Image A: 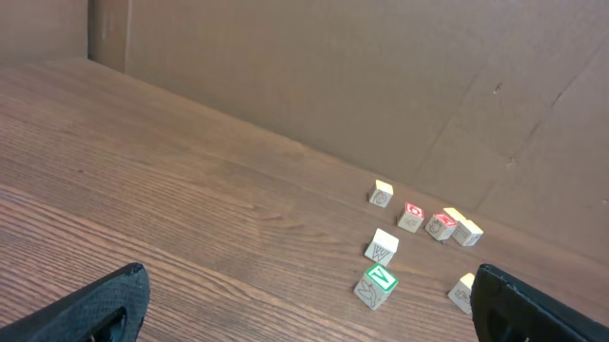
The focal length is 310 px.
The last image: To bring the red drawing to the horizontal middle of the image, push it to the left.
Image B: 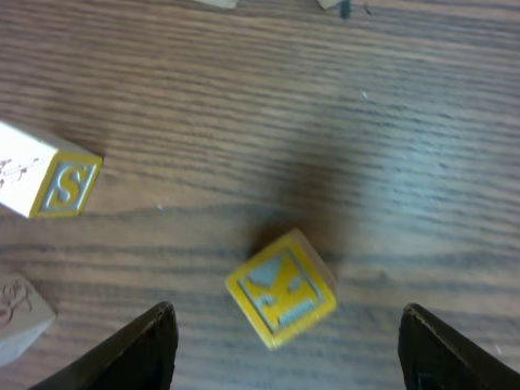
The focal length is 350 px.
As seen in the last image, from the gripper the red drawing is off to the left.
